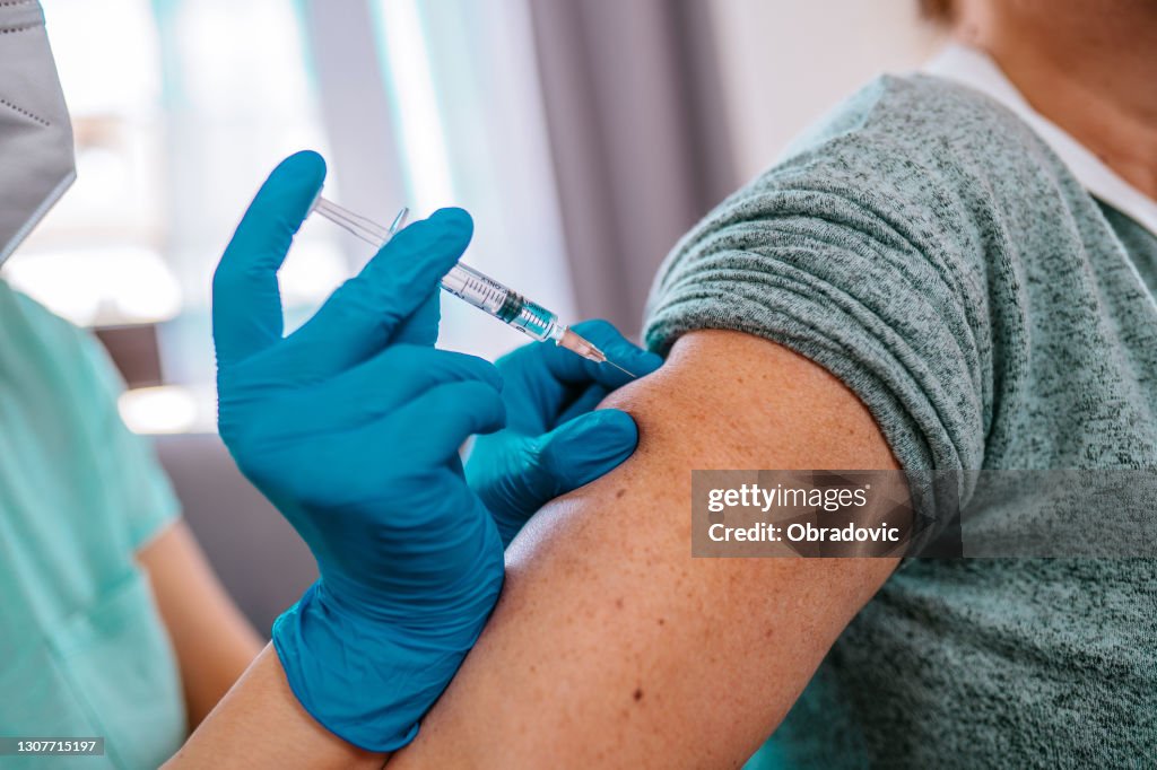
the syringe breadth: 0.4 inches
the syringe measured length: 5.0 inches
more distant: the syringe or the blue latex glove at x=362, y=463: the syringe
